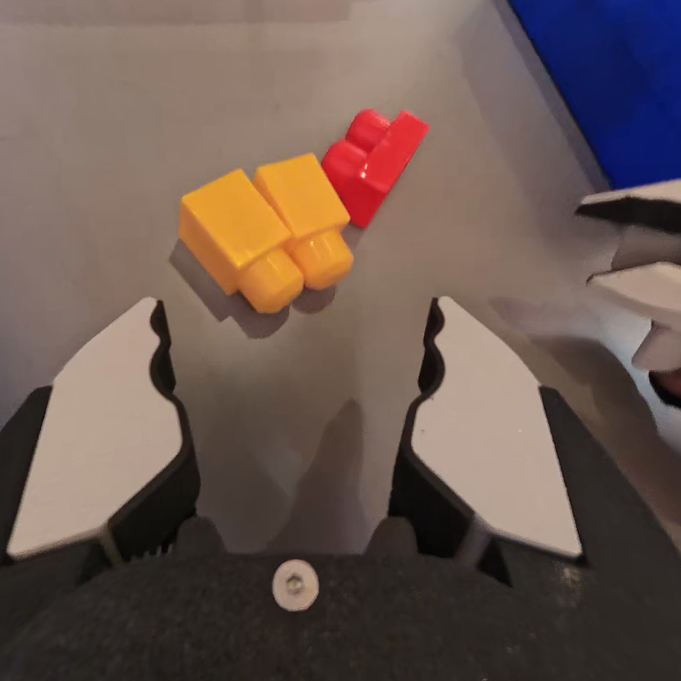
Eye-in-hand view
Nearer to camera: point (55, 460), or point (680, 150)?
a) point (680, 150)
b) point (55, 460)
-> b
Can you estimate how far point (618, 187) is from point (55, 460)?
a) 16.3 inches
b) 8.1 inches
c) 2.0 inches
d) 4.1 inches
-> a
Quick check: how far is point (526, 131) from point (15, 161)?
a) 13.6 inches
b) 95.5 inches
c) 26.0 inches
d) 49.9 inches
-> a
